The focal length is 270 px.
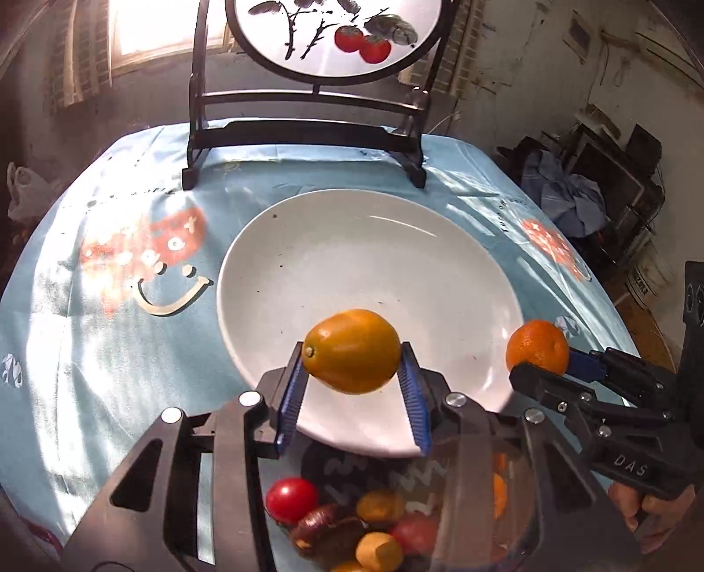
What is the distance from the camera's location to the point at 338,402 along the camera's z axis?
163mm

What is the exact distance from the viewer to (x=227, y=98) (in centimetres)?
28.0

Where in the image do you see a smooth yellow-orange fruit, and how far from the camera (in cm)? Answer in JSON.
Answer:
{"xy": [352, 350], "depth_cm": 10.0}

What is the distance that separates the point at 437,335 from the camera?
215 millimetres

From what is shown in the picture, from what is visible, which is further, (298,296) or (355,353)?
(298,296)

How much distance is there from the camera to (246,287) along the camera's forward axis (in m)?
0.20

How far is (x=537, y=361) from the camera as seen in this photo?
0.398ft

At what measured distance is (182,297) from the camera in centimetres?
19.2

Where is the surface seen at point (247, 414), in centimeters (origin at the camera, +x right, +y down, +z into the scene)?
(-3.1, 4.1, 7.0)

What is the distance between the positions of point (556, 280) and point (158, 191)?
1.799 ft

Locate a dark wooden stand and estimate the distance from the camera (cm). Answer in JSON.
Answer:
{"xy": [304, 128], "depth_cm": 35.2}

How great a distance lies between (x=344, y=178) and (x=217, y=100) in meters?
0.22

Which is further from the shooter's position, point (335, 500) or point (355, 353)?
point (335, 500)

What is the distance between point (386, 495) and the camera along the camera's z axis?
0.12m

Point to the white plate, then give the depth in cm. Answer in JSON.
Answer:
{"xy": [361, 264], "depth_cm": 25.3}

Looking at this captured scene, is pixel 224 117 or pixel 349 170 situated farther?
pixel 224 117

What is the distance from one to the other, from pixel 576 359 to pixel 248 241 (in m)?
0.26

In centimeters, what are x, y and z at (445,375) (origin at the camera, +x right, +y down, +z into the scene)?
(7.2, 7.4, 19.1)

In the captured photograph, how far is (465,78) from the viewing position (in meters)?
0.71

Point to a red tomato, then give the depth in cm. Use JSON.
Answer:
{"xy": [291, 500], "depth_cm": 10.5}

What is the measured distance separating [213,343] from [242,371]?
0.06 meters
